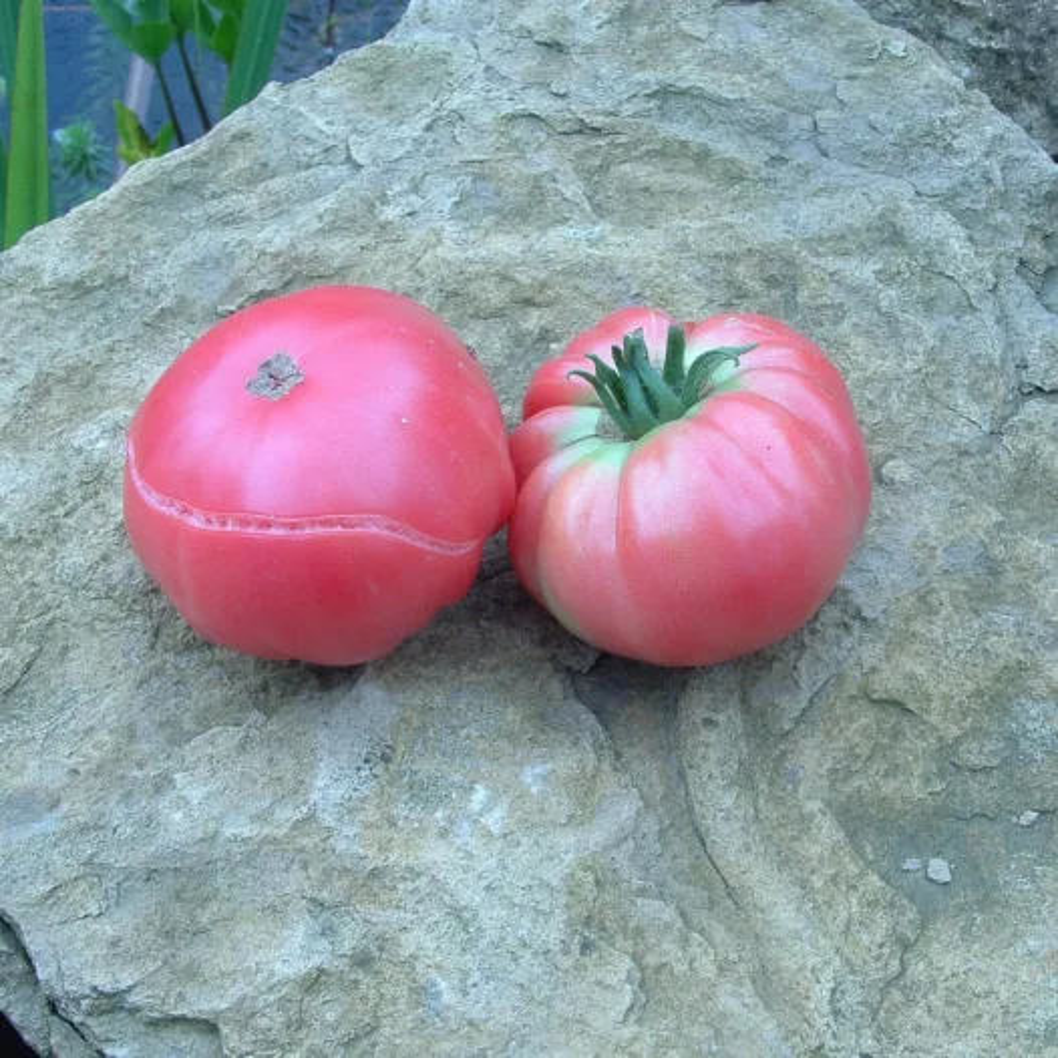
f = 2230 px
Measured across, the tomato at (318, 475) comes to nine centimetres.
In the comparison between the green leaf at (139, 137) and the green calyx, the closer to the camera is the green calyx.
